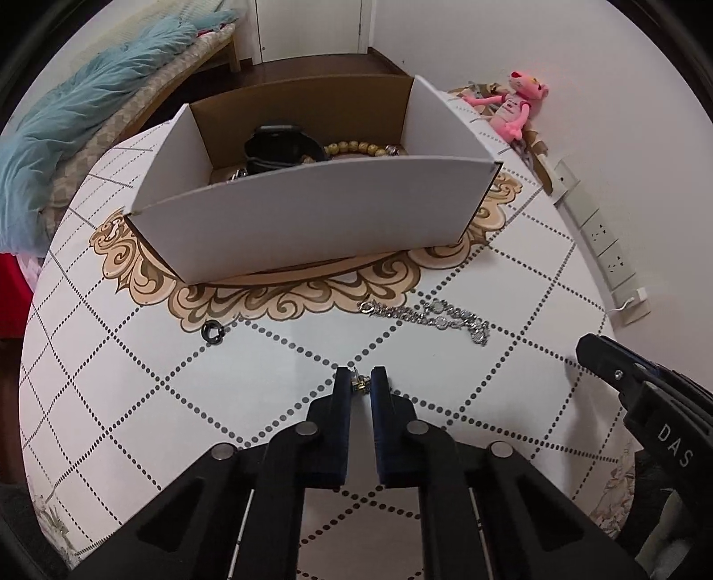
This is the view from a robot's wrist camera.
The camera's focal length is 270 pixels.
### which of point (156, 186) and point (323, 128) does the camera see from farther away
point (323, 128)

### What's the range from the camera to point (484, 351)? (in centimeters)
14.2

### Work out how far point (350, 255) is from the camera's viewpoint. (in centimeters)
16.0

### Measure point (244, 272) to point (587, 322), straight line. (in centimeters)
24.2

